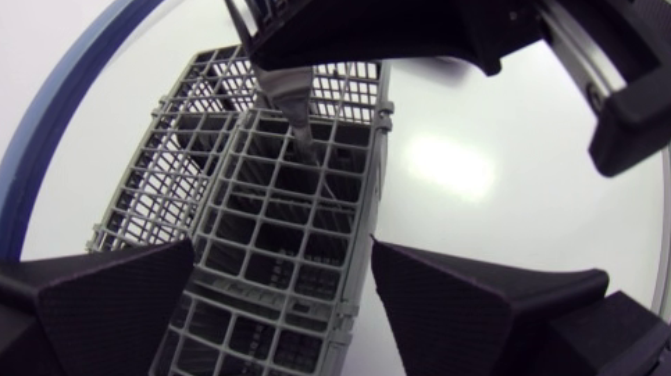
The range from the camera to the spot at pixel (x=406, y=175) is 274 millimetres.
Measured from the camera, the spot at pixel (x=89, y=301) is 45 millimetres away.
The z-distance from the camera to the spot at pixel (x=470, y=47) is 80 millimetres.
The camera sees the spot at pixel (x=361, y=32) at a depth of 89 millimetres.
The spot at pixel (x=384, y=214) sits 261 millimetres from the camera.
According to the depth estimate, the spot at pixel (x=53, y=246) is 284 millimetres from the camera.
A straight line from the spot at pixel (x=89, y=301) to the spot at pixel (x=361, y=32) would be 101 millimetres long.
